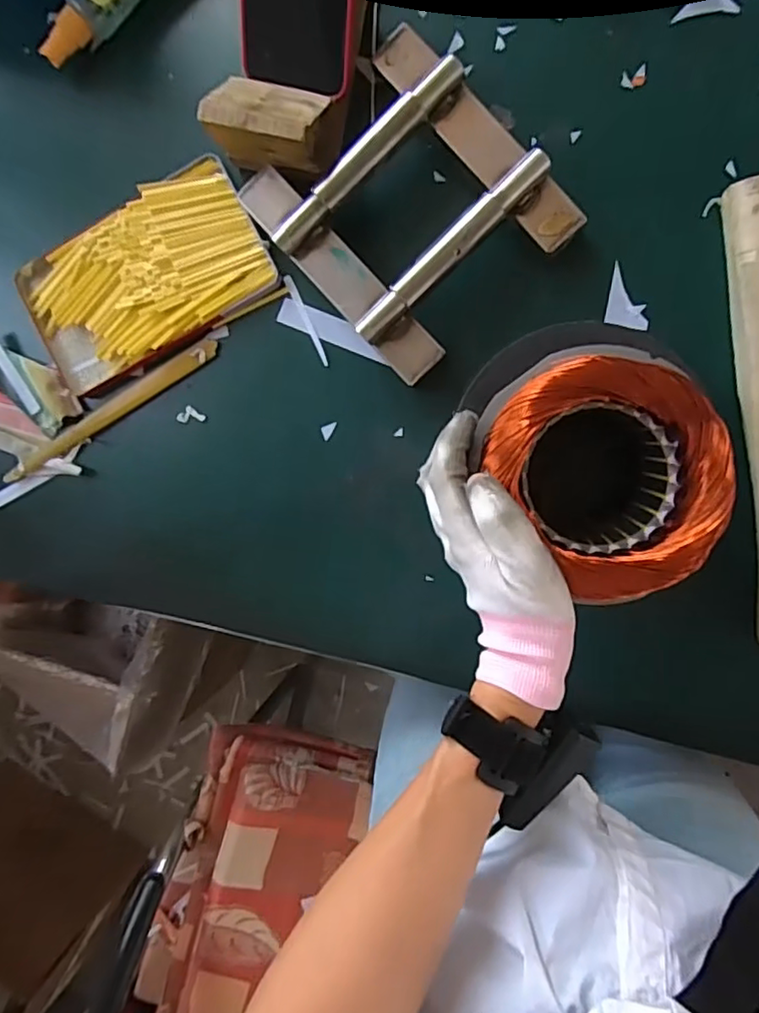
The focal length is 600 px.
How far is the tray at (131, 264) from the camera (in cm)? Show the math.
Opposite edges: (38, 332), (249, 214)
True span: about 19.7 cm
Span in the image = sqrt((249 - 38)^2 + (332 - 214)^2) = 242 px
Distance = focal length * true span / span in the image = 600 * 19.7 / 242 = 48.8 cm
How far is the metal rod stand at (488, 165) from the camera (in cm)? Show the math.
Opposite edges: (379, 47), (564, 244)
True span: about 20.2 cm
Span in the image = sqrt((564 - 379)^2 + (244 - 47)^2) = 270 px
Distance = focal length * true span / span in the image = 600 * 20.2 / 270 = 44.9 cm
